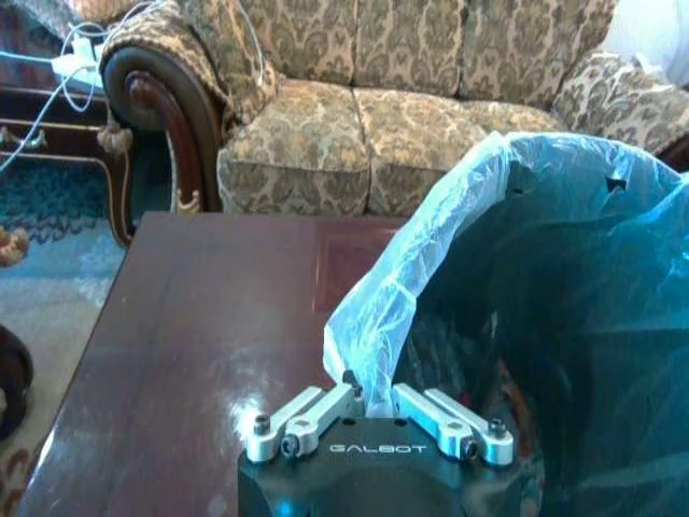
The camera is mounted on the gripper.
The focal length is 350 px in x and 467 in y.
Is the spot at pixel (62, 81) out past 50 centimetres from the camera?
yes

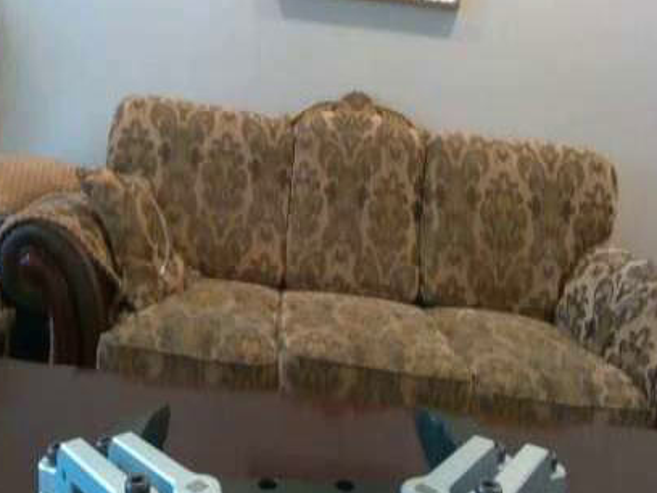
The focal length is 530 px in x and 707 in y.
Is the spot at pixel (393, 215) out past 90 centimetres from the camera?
yes

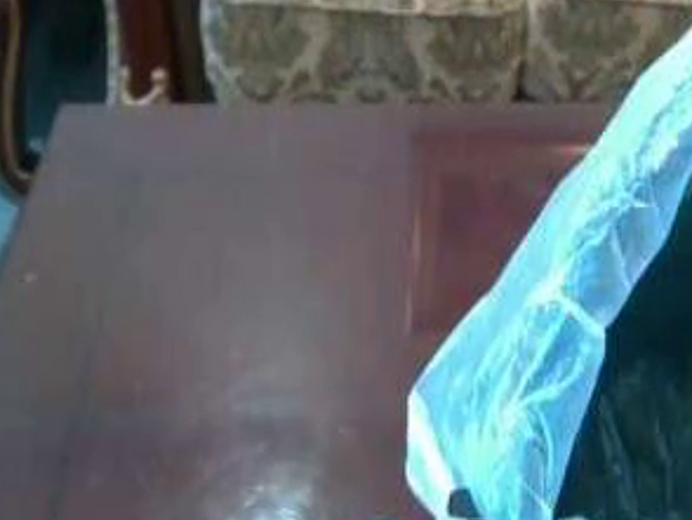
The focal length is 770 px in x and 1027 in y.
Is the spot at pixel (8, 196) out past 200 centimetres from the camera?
no

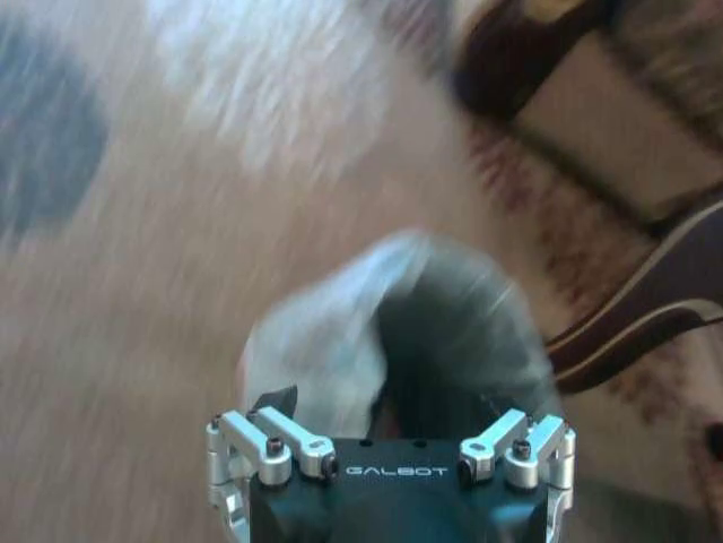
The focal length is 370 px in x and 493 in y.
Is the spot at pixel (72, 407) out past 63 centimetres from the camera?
no

